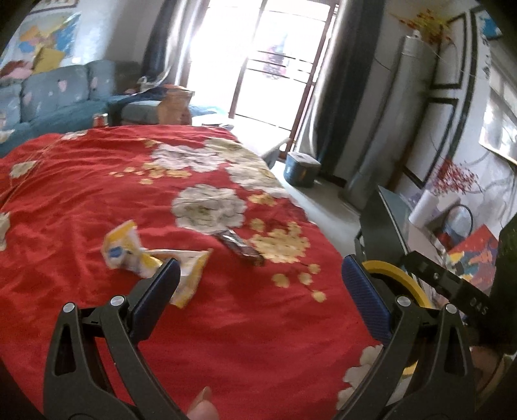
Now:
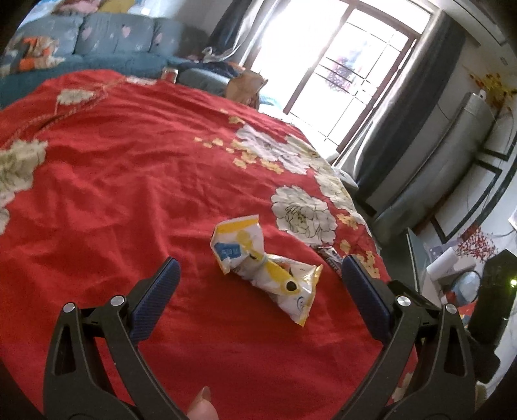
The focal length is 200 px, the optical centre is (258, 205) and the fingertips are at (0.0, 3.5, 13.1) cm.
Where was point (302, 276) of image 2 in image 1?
[188, 262]
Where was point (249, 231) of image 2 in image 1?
[129, 234]
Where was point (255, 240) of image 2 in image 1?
[133, 240]
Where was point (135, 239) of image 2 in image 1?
[64, 260]
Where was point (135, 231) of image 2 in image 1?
[64, 255]
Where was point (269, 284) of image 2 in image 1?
[146, 273]
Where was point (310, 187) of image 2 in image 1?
[218, 180]
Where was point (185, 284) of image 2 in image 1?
[97, 285]
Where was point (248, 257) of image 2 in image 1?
[127, 254]
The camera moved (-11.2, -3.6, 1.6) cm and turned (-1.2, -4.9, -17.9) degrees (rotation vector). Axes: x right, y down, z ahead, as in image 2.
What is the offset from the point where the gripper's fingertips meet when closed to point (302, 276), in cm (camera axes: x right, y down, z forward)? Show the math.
In image 1: (188, 262)
Lens distortion: too large to triangulate
Depth ≈ 17.8 cm
Right of the camera ≈ 4.2 cm
Down from the camera ≈ 6.7 cm
Offset = (right, down, depth) − fingertips = (4.2, 6.7, 17.8) − (0.0, 3.5, 13.1) = (4.2, 3.2, 4.7) cm
Between the fingers? no
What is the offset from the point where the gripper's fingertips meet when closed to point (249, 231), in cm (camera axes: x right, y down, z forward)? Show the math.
In image 1: (129, 234)
Lens distortion: too large to triangulate
Depth ≈ 16.4 cm
Right of the camera = (x − centre x) × depth / focal length = (249 − 258) × 16.4 / 200 = -0.7 cm
Down from the camera = (y − centre y) × depth / focal length = (231 − 205) × 16.4 / 200 = 2.1 cm
Offset = (right, down, depth) − fingertips = (-0.7, 2.1, 16.4) − (0.0, 3.5, 13.1) = (-0.7, -1.4, 3.3) cm
Between the fingers? no
